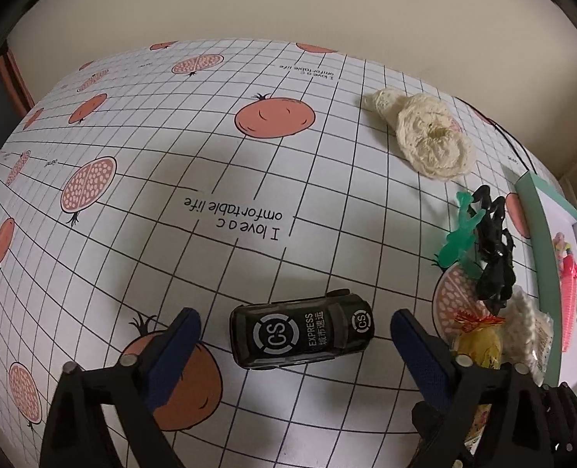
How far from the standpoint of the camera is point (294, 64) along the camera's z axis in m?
0.246

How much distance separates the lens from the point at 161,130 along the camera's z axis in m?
0.181

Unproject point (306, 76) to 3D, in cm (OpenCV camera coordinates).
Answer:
(1.9, -18.5, 23.2)

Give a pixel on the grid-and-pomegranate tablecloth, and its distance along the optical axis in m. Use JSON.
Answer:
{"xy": [256, 164], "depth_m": 0.166}

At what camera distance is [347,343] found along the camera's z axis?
0.096 meters

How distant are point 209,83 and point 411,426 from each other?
1.152 ft

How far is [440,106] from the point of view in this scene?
156 mm

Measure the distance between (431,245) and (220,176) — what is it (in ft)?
0.519

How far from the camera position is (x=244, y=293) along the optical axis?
12.7 centimetres

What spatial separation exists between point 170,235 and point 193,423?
11.5 centimetres

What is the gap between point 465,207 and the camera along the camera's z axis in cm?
12.5

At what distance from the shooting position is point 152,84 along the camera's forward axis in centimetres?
22.4

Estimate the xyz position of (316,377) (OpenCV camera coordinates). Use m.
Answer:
(0.015, 0.076, 0.109)

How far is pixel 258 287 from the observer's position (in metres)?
0.129

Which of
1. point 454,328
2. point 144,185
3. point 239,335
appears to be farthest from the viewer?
point 144,185

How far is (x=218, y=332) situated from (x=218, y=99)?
0.682 ft

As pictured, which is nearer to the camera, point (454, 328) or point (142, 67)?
point (454, 328)

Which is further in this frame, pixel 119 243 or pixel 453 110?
pixel 453 110
